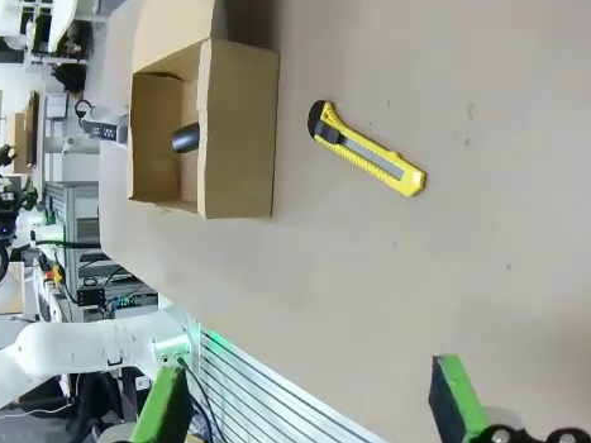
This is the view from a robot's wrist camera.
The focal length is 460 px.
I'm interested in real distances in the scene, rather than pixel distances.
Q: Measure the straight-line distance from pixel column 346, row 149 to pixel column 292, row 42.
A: 0.15 metres
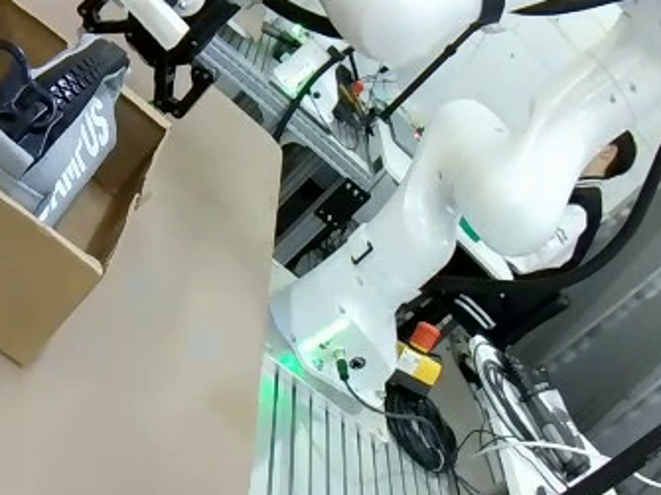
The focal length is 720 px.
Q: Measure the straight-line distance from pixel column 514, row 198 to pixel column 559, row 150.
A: 0.08 metres
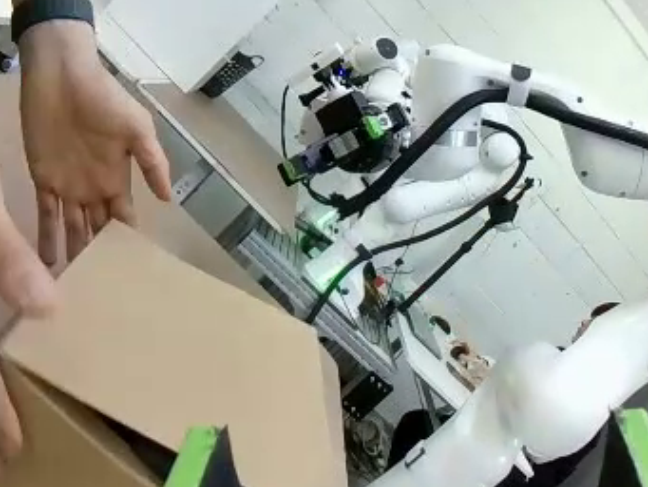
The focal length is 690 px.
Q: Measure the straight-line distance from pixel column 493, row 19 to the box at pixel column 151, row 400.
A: 3.16 metres
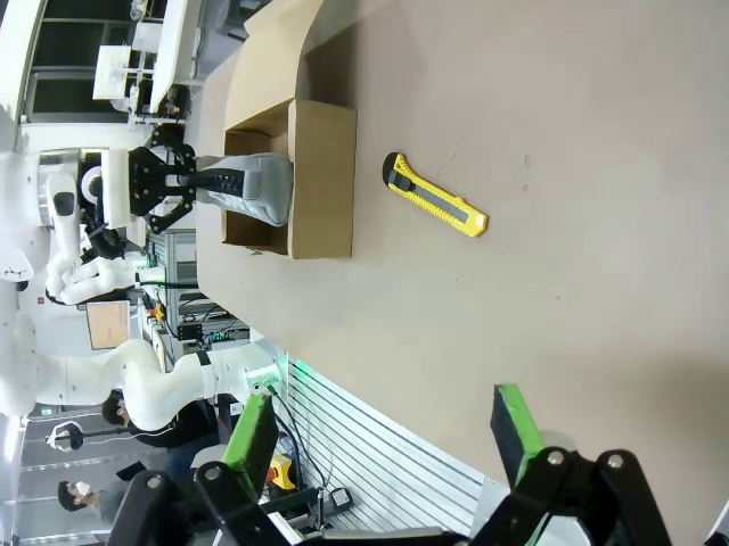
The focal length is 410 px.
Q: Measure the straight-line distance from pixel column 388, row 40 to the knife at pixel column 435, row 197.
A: 0.20 metres
